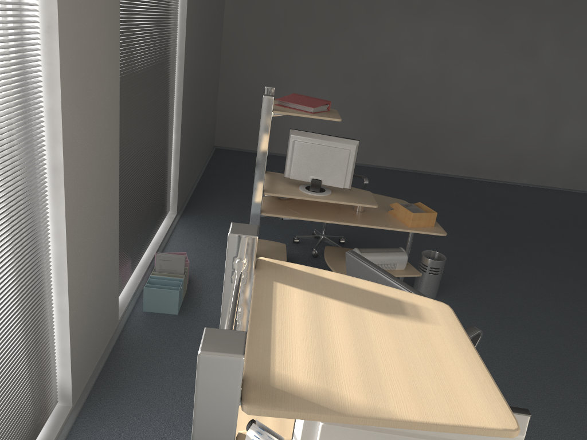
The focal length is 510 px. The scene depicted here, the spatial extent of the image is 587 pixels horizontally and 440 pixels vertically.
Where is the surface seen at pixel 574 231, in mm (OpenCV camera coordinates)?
(3635, 145, 6572)

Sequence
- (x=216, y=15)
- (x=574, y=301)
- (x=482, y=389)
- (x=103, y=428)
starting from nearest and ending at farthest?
(x=482, y=389), (x=103, y=428), (x=574, y=301), (x=216, y=15)

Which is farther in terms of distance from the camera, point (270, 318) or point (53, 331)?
point (53, 331)

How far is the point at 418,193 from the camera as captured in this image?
722 cm

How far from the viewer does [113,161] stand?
287 centimetres

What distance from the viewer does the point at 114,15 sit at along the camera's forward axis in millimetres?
2602

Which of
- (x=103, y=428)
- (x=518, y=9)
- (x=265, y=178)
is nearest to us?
(x=103, y=428)

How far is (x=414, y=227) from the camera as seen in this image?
12.5ft

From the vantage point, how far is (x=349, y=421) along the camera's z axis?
2.72 ft

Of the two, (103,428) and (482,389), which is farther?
(103,428)

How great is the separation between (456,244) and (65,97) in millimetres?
4490

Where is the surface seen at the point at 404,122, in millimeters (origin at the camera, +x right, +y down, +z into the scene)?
(1767, -1549, 8055)

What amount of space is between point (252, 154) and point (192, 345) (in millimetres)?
5041

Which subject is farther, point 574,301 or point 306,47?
point 306,47

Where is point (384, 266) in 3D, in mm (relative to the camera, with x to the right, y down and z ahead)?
(731, 369, 4063)

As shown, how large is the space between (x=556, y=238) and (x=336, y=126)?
140 inches

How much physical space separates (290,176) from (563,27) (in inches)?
239

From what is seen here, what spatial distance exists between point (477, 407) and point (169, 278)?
122 inches

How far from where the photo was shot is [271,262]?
131 cm

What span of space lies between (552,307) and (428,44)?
4634mm

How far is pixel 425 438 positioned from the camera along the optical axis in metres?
1.13

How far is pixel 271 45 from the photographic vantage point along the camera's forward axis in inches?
299

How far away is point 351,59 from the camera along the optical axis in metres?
7.69
